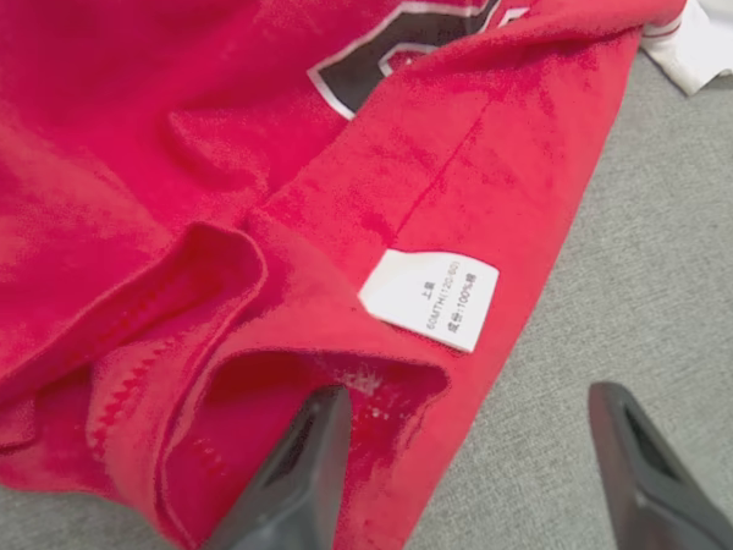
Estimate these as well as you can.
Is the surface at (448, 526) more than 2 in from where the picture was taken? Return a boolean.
true
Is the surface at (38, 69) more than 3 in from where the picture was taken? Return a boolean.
true
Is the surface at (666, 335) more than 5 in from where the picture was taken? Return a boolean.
true
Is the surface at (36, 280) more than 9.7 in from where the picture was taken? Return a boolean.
false
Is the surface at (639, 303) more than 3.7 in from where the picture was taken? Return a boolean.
true
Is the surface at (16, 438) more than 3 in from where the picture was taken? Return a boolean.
true
